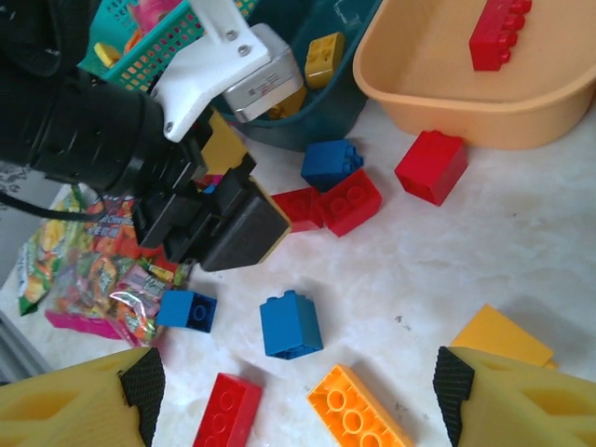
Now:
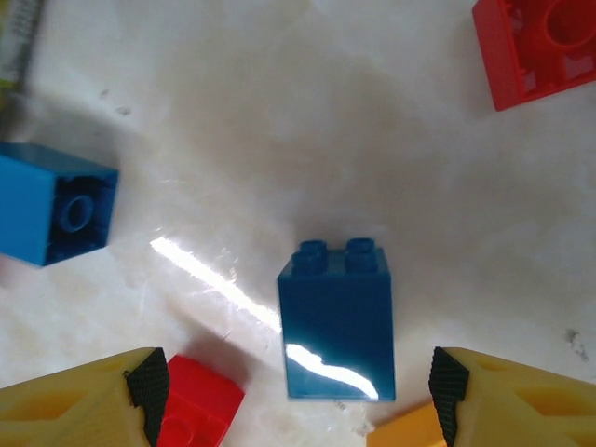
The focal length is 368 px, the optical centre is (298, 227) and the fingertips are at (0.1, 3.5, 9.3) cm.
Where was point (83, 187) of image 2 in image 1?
[203, 302]
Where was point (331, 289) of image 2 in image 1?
[277, 304]
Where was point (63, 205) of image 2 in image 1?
[195, 307]
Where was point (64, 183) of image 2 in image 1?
[196, 297]
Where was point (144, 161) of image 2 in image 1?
[226, 293]
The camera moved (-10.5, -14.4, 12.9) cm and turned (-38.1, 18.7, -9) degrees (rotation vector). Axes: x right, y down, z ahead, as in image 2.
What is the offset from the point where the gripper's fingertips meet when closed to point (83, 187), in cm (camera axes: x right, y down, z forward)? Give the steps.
Match in image 1: (203, 302)
Lens distortion: small
Without the rotation = (203, 302) rotated by (38.1, -18.7, 9) degrees = (40, -3)
Shift in y = -3 - 187 = -190 px
Pixels from centre = -3 - 227 = -230 px
Depth = (focal length * move down - pixels from centre * move ahead) / shift = (368 * (-14.4) - (-230) * 12.9) / (-190) = (-5299.2 - (-2967)) / (-190) = -2332.2 / (-190) = 12.3 cm
Right of the camera = (x - centre x) * depth / focal length = (83 - 298) * 12.3 / 368 = -7.2 cm
Down from the camera = (y - centre y) * depth / focal length = (187 - 227) * 12.3 / 368 = -1.3 cm
From the fingertips = (right, down, depth) - fingertips = (-7.2, -1.3, 12.3) - (0.1, 3.5, 9.3) = (-7.3, -4.8, 3.0) cm
Is that point where the fingertips would close? no
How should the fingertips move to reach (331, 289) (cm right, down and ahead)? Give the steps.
Match in image 1: (277, 304)
Lens distortion: small
Without the rotation = (277, 304) rotated by (38.1, -18.7, 9) degrees = (144, 22)
Shift in y = 22 - 289 = -267 px
Pixels from centre = 22 - 227 = -205 px
Depth = (focal length * move down - pixels from centre * move ahead) / shift = (368 * (-14.4) - (-205) * 12.9) / (-267) = (-5299.2 - (-2644.5)) / (-267) = -2654.7 / (-267) = 9.9 cm
Right of the camera = (x - centre x) * depth / focal length = (331 - 298) * 9.9 / 368 = 0.9 cm
Down from the camera = (y - centre y) * depth / focal length = (289 - 227) * 9.9 / 368 = 1.7 cm
From the fingertips = (right, down, depth) - fingertips = (0.9, 1.7, 9.9) - (0.1, 3.5, 9.3) = (0.8, -1.8, 0.6) cm
Is that point where the fingertips would close? maybe
